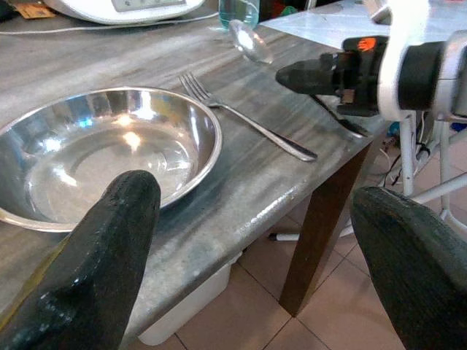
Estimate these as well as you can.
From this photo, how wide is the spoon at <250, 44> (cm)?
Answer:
For the spoon at <250, 44>, the width is 2.3 cm.
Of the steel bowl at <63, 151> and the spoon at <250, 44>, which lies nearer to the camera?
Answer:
Weighing the steel bowl at <63, 151> against the spoon at <250, 44> for camera distance, the nearer is the steel bowl.
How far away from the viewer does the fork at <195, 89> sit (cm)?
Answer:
From the viewpoint of this photo, the fork at <195, 89> is 33.5 cm away.
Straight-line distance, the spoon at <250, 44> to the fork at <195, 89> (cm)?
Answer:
Measured in 3D, the distance from the spoon at <250, 44> to the fork at <195, 89> is 7.8 cm.
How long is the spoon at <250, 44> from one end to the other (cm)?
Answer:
From one end to the other, the spoon at <250, 44> is roughly 6.0 cm.
